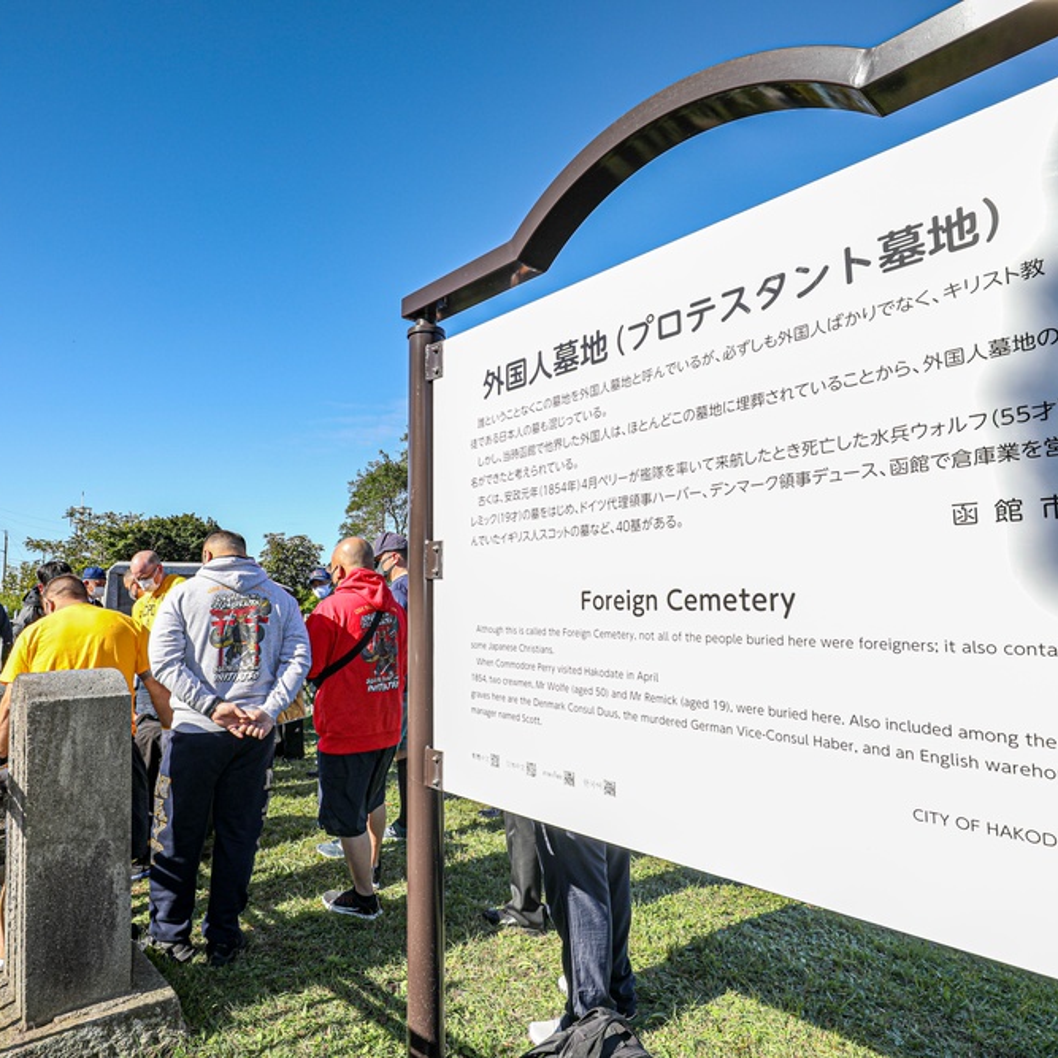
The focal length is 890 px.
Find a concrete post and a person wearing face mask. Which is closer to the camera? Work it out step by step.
Concrete post: at (67, 843), depth ≈ 283.8 cm
Person wearing face mask: at (356, 714), depth ≈ 401.7 cm
Compare the depths: 283.8 < 401.7
Closer to the camera: concrete post
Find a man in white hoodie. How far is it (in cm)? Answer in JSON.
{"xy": [219, 738], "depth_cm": 351.8}
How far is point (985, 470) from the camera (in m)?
1.665
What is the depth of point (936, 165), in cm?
175.5
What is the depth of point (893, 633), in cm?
172.7
